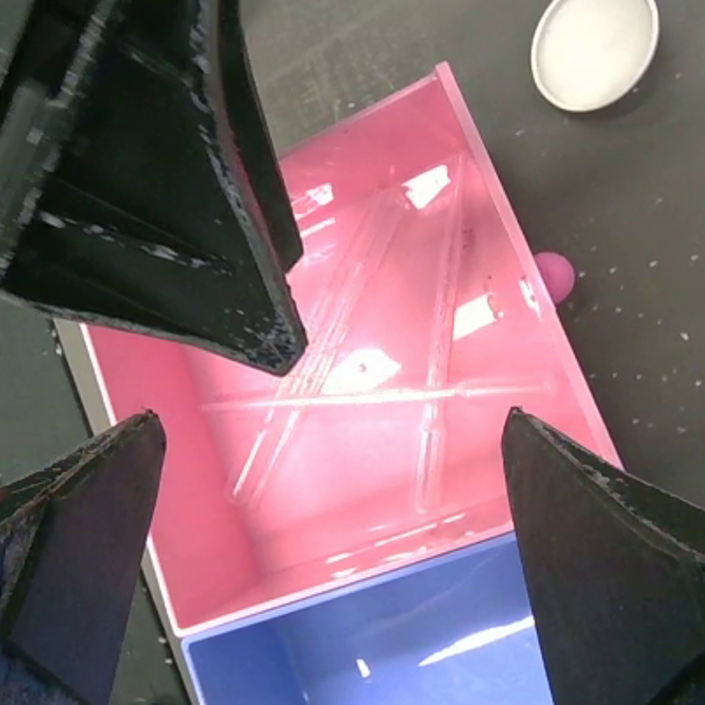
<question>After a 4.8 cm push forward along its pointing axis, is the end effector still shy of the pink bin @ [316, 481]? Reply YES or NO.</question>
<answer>YES.</answer>
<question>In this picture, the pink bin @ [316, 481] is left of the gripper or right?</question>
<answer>To center on the pink bin @ [316, 481], the arm must translate left.</answer>
